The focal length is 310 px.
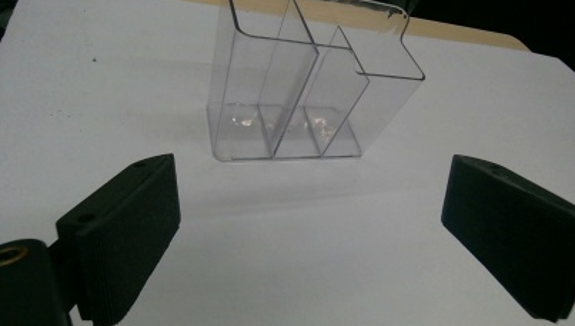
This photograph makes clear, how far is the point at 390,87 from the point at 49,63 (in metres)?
0.246

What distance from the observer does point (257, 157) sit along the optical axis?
236 mm

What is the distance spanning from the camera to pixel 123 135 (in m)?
0.214

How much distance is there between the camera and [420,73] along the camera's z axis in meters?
0.204

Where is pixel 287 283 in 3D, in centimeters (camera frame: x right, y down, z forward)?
(0.0, 7.3, 18.7)

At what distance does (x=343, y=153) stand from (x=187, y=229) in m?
0.137

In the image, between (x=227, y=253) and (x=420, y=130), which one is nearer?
(x=227, y=253)

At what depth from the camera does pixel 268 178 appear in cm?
22.9

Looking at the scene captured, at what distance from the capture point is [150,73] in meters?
0.254

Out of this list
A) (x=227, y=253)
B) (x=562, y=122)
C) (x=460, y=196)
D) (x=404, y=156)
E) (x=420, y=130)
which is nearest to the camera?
(x=460, y=196)

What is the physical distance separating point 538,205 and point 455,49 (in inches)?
18.45

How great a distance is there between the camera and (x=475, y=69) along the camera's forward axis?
1.426ft

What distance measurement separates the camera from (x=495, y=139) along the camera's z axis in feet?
1.132

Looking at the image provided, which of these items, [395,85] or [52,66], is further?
[52,66]

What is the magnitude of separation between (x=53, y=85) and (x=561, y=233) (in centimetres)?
28.1

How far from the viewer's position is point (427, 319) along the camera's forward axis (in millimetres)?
198

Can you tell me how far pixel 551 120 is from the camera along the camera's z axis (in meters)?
0.415

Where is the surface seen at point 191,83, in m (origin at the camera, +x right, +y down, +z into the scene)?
(-0.080, -0.066, 0.261)

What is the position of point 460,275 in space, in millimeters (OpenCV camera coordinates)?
(128, 83, 226)

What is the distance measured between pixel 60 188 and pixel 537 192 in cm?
22.0

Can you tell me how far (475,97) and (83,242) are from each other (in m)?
0.441

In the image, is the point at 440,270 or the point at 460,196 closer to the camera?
the point at 460,196

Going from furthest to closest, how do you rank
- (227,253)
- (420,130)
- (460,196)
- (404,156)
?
(420,130)
(404,156)
(227,253)
(460,196)
